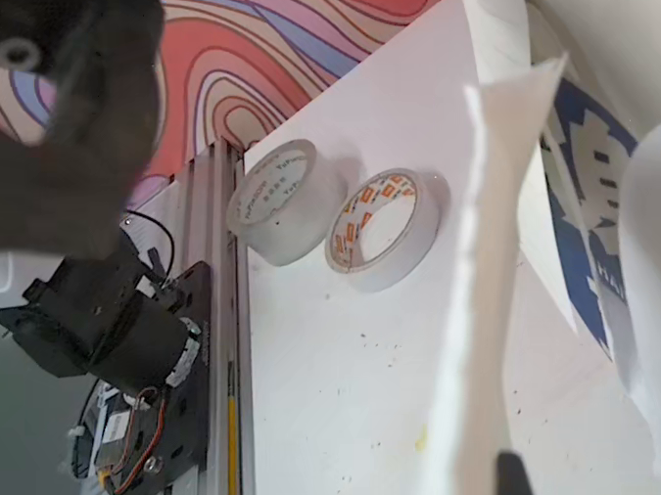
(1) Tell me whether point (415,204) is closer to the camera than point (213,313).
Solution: Yes
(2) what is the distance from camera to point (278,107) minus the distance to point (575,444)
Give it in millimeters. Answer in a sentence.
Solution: The depth gap between point (575,444) and the farther point (278,107) is 491 mm.
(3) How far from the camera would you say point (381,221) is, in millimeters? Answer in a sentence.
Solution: The camera's distance to point (381,221) comes out to 545 mm.
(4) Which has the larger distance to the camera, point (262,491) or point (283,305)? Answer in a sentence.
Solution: Between point (262,491) and point (283,305), the one lying at greater depth is point (283,305).
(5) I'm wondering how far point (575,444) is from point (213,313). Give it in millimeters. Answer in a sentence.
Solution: Point (575,444) lies at a distance from point (213,313) of about 368 mm.
